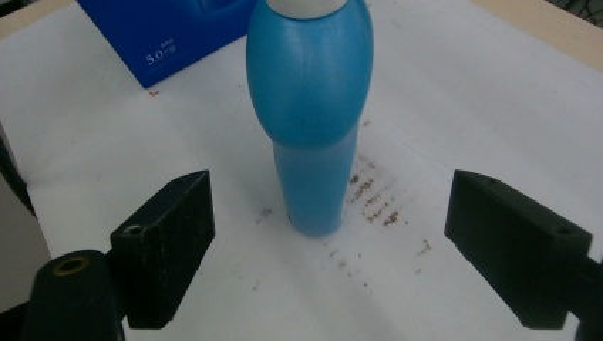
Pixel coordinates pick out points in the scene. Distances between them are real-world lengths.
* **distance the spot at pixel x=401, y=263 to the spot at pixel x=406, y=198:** 0.054m
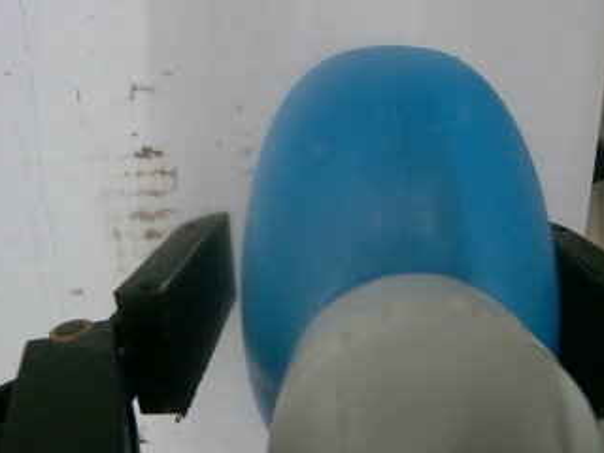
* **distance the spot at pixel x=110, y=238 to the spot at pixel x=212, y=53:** 0.118m
